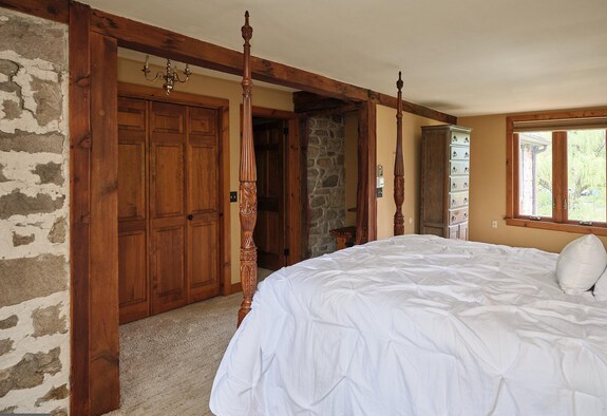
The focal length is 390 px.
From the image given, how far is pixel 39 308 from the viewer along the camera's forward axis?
2.00 metres

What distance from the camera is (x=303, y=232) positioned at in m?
5.32

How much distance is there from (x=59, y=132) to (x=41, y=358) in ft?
3.75

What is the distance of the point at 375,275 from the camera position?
1997mm

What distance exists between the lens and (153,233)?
3.82 metres

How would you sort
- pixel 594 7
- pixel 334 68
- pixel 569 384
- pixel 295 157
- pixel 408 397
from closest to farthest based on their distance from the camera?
1. pixel 569 384
2. pixel 408 397
3. pixel 594 7
4. pixel 334 68
5. pixel 295 157

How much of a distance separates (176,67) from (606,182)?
5.68 meters

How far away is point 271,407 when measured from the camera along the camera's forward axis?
192 cm

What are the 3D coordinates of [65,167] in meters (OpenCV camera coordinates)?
(-1.23, -0.21, 2.07)

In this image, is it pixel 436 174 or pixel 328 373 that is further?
pixel 436 174

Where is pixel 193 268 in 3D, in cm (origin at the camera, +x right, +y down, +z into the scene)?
(-115, 64, 416)

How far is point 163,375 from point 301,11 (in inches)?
98.1

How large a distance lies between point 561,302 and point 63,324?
235cm

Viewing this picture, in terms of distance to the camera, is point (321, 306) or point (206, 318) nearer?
point (321, 306)

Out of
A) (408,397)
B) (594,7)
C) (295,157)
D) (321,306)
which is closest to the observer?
(408,397)

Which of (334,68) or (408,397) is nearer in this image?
(408,397)

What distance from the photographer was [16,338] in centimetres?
193

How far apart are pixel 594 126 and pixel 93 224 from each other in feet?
20.2

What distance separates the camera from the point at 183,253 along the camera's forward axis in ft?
13.3

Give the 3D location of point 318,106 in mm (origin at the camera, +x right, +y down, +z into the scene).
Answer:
(181, -1233, 4762)

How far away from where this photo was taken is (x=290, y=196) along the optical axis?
17.2 feet

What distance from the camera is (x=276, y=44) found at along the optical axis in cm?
290

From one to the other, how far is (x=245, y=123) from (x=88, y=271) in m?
1.17
